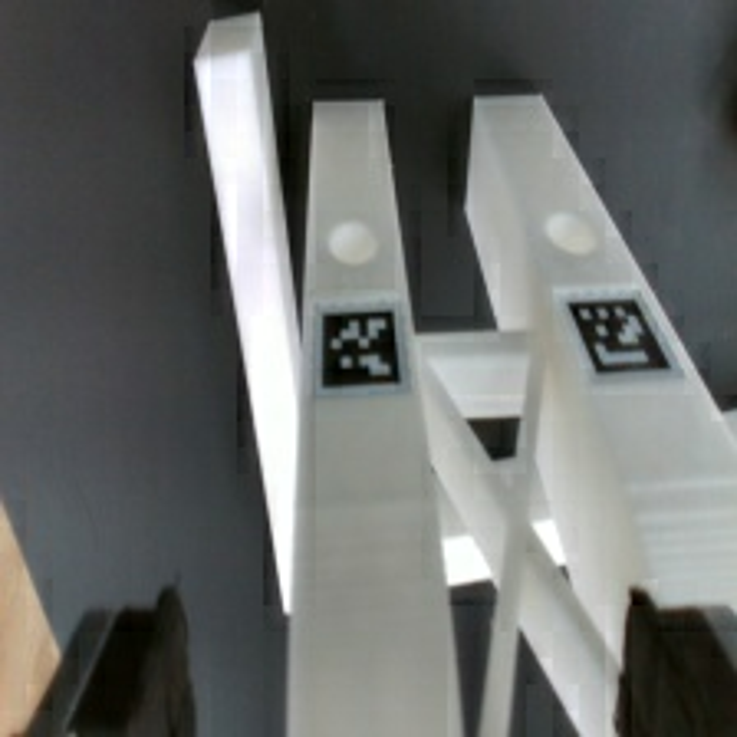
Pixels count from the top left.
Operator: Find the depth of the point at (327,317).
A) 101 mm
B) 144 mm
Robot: B) 144 mm
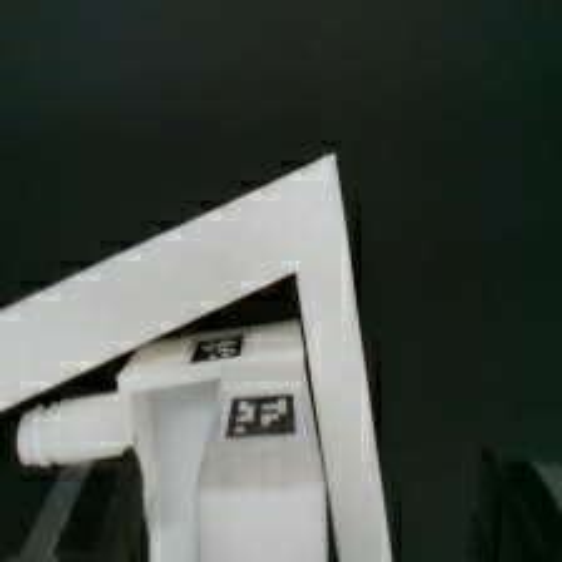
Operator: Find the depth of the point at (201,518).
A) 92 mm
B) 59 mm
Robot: A) 92 mm
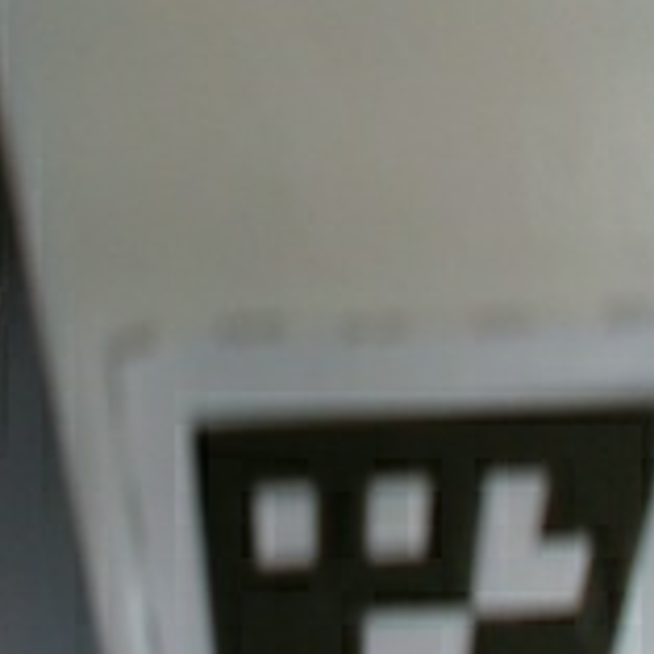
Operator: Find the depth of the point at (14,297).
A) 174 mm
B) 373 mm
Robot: A) 174 mm
